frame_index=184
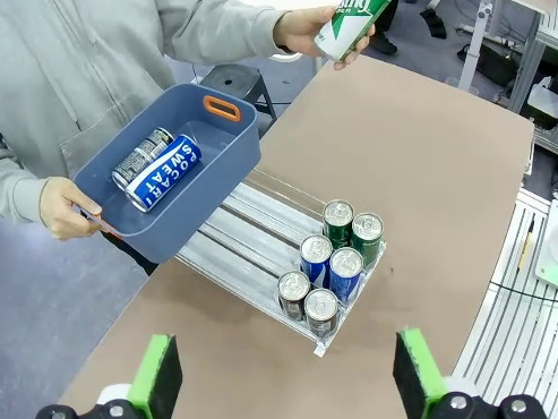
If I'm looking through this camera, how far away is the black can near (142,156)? 25.3 inches
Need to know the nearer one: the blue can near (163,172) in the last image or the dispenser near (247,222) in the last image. the blue can
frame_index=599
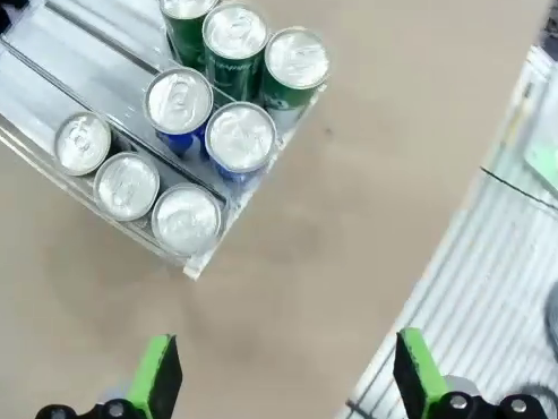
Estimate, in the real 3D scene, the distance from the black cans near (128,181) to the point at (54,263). 7.5 inches
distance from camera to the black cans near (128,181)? 11.6 inches
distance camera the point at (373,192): 17.7 inches
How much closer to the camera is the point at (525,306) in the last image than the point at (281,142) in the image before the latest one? 13.1 inches
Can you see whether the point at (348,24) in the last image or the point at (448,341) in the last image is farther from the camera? the point at (448,341) in the last image
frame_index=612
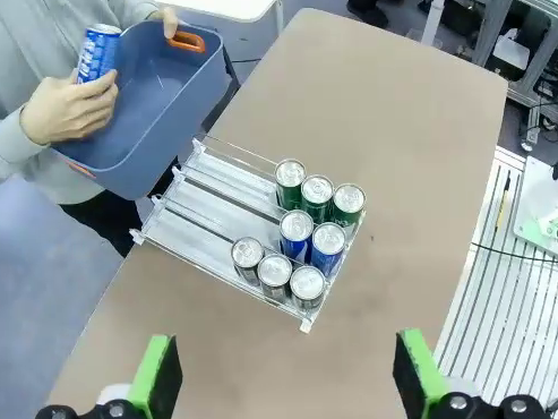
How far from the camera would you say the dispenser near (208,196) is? 31.4 inches
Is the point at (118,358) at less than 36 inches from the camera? yep
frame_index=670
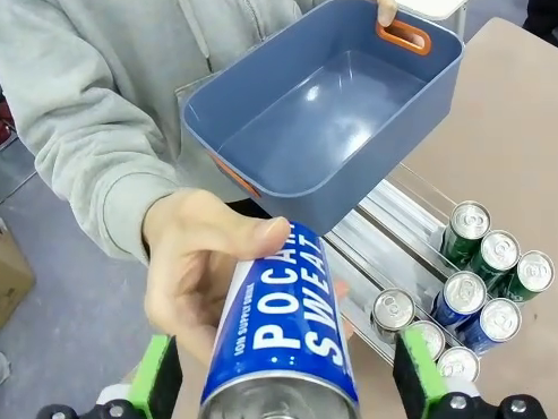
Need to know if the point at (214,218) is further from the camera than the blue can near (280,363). yep
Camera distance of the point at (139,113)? 16.3 inches
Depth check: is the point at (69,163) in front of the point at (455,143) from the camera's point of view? yep
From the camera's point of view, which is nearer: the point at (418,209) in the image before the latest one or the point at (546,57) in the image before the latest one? the point at (418,209) in the image before the latest one
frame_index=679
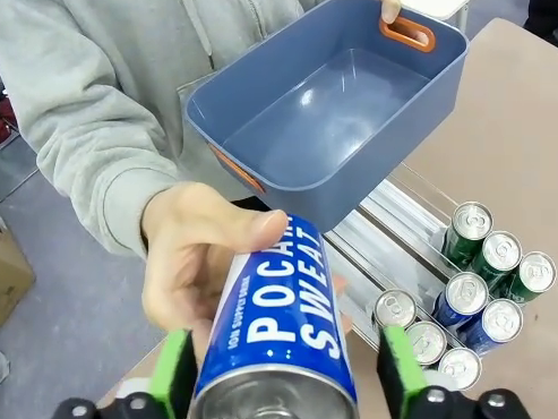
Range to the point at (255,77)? 18.1 inches
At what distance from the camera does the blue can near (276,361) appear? 4.7 inches
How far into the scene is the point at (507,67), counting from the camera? 28.5 inches
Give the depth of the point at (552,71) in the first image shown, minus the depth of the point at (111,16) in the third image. 49.8 inches
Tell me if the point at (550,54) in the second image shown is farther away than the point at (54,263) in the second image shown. yep
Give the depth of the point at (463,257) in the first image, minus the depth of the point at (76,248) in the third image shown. -38.6 inches
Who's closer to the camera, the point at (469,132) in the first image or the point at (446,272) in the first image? the point at (446,272) in the first image
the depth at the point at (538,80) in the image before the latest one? 27.3 inches
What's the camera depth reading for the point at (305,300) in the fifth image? 6.6 inches
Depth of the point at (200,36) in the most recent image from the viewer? 17.8 inches
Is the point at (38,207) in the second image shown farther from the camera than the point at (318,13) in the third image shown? nope
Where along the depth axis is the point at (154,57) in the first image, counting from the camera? 29.0 inches
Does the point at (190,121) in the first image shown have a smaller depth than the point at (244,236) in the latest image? nope
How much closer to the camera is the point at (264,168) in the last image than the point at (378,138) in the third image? 15.0 inches
